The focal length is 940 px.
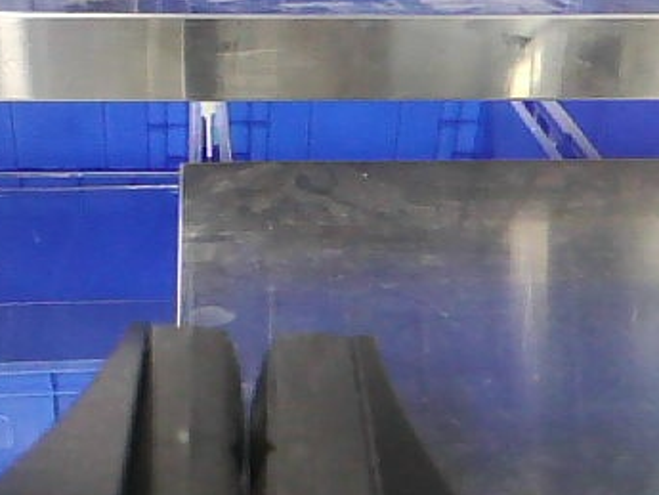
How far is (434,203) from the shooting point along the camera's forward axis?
0.60 meters

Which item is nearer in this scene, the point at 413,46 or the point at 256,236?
the point at 256,236

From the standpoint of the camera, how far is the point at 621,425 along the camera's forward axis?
44.0 centimetres

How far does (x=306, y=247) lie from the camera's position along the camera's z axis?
0.55m

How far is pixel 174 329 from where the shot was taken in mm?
113

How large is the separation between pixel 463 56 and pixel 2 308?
30.25 inches

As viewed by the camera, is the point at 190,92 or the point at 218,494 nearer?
the point at 218,494

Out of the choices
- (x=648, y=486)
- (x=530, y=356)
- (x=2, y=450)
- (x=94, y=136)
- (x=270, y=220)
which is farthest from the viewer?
(x=94, y=136)

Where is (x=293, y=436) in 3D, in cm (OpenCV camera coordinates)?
(-0.4, 1.8, 9.3)

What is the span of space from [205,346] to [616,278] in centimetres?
46.2

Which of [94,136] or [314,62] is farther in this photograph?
[94,136]

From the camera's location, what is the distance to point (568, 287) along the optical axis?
52.8 centimetres

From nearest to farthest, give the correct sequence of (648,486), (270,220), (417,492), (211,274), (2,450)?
(417,492) < (648,486) < (211,274) < (270,220) < (2,450)

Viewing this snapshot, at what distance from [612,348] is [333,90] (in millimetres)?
235

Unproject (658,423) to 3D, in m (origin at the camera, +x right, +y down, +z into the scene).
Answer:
(0.143, 0.077, 0.443)

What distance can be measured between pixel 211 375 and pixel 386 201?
0.49 meters

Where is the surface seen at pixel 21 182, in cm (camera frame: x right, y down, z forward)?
(-36.5, -7.6, 109.0)

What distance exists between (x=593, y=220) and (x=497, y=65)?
115 millimetres

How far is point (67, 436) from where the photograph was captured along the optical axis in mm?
89

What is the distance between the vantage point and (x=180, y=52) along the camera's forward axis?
23.00 inches

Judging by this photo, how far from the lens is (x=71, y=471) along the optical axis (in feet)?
0.27

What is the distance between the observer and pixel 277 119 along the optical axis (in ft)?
4.20

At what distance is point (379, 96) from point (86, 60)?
18.9 centimetres
